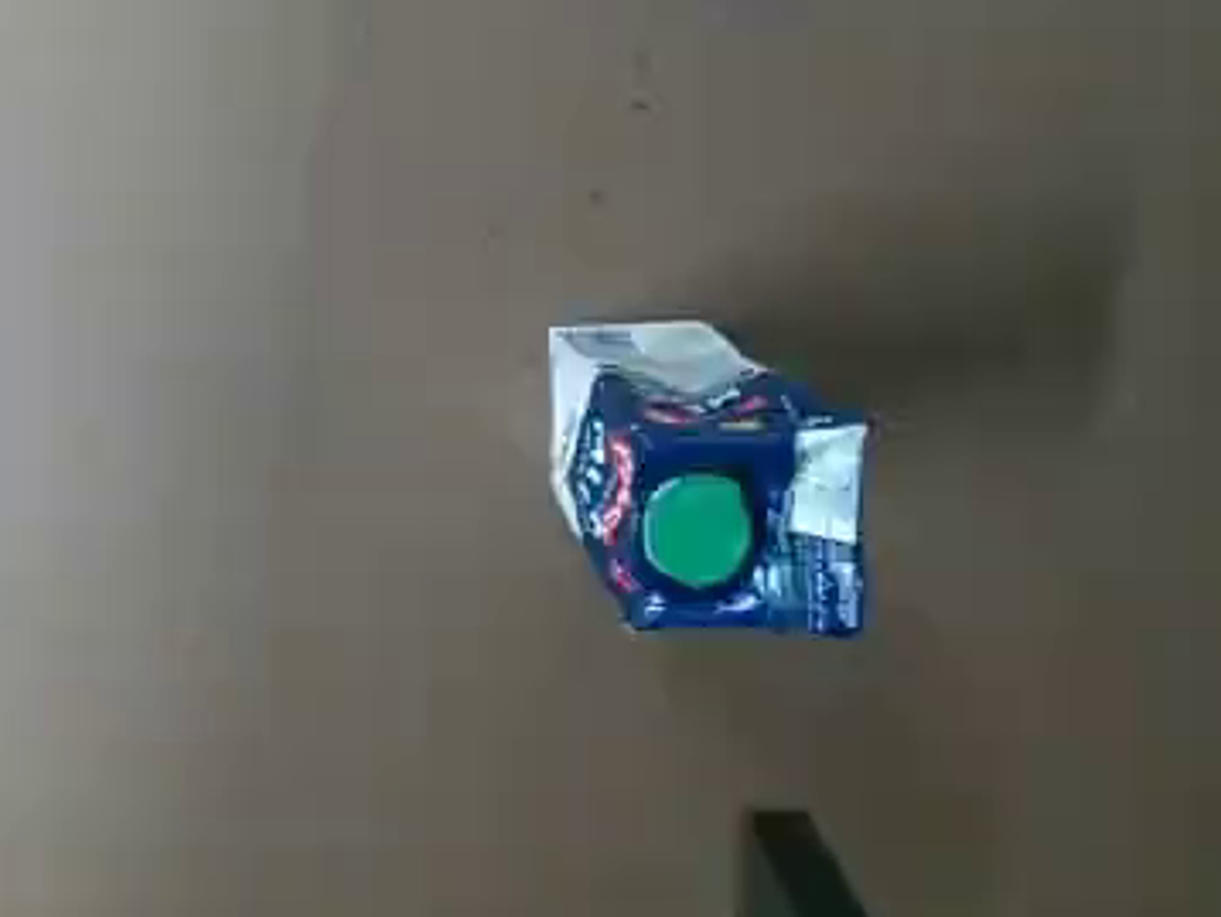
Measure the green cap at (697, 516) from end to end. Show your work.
Real size ≈ 3.5 cm
Edge pixels: (697, 475), (697, 588)
Apparent size = 588 − 475 = 113 px
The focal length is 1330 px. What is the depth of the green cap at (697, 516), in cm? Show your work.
Depth = focal length × real size ÷ apparent size = 1330 × 3.5 ÷ 113 = 41.2 cm
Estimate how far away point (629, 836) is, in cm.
62.1
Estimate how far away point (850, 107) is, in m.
0.579
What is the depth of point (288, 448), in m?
0.592
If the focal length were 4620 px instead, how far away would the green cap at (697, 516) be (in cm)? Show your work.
Depth = focal length × real size ÷ apparent size = 4620 × 3.5 ÷ 113 = 143.1 cm
